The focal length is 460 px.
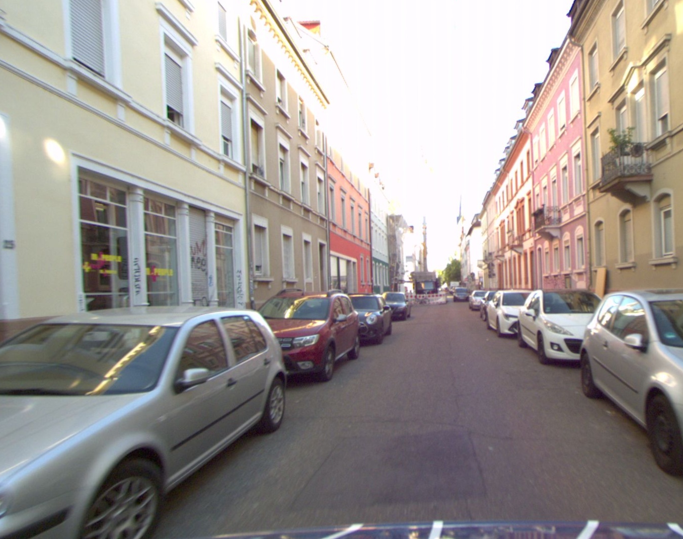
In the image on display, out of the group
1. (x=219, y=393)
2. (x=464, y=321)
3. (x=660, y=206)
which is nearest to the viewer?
(x=219, y=393)

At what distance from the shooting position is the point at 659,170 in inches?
433

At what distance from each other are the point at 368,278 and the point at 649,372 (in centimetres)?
3269

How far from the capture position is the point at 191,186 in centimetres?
1210

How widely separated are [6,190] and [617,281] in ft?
50.8

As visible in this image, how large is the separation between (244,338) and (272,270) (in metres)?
11.7

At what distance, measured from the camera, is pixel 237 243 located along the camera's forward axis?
14572 mm

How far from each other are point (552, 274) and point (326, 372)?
18648 millimetres

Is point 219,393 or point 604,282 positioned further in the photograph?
point 604,282

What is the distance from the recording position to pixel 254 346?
5315mm

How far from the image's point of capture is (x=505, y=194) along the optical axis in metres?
41.1

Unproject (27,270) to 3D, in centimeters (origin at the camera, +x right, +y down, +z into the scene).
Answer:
(-434, 5, 775)

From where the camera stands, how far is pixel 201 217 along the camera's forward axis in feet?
42.1

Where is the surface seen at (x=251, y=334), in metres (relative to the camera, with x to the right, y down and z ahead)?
(-0.93, 0.74, 5.40)

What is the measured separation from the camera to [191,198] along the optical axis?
12.1m

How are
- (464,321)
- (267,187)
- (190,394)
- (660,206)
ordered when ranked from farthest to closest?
(464,321) > (267,187) > (660,206) > (190,394)

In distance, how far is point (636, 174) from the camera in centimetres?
1247

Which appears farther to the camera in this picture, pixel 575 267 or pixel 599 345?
pixel 575 267

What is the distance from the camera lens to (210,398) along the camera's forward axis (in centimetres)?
407

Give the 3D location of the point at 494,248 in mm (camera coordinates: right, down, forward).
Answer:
(18383, -2516, 52204)

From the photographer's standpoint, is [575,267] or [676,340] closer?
[676,340]

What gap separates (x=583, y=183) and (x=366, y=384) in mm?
14677

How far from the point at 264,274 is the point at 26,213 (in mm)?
8873
